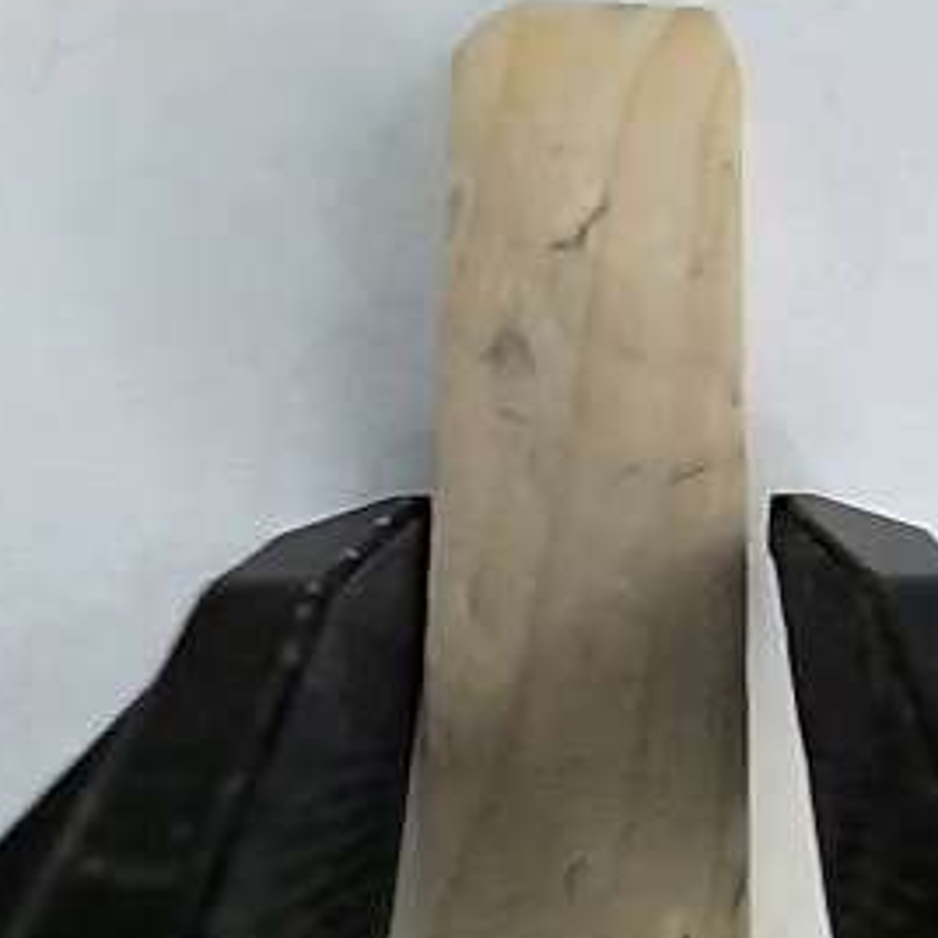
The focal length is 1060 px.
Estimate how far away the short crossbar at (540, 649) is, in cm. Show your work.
Physical size ≈ 2.6 cm
Endpoints: (425, 651), (743, 648)
Size in the image = √((743 − 425)² + (651 − 648)²) = 318 px
Distance from the camera = focal length × physical size ÷ size in the image = 1060 × 2.6 ÷ 318 = 8.7 cm
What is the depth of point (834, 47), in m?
0.116
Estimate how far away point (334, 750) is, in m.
0.070
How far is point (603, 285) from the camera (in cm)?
9.2
